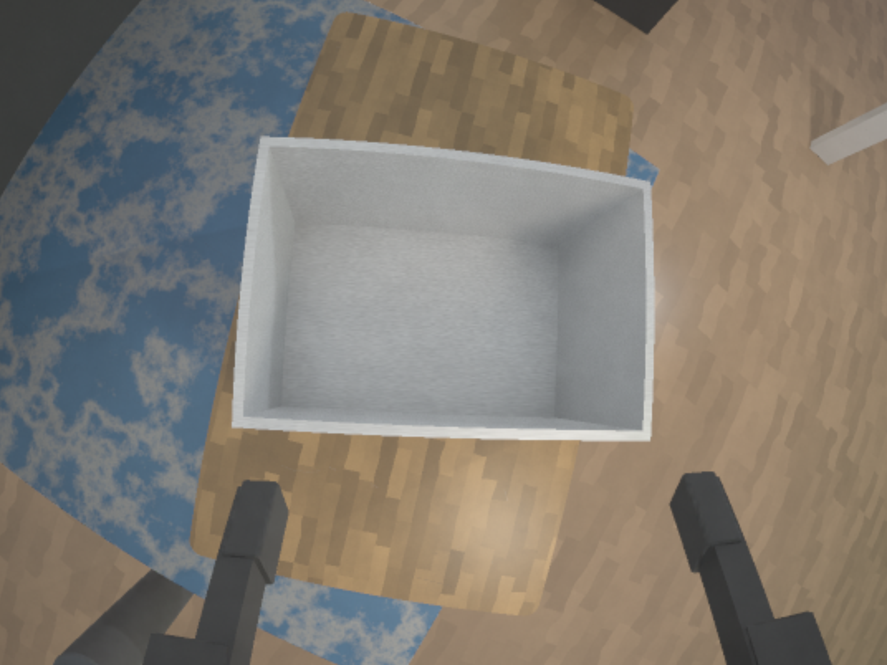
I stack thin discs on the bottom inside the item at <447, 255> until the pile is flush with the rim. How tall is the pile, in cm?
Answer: 19.6
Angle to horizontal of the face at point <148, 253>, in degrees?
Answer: 0
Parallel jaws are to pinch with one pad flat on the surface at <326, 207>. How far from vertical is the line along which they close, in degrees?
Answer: 90
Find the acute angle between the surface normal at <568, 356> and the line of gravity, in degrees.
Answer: 90
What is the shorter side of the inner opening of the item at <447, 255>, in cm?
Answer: 19.6
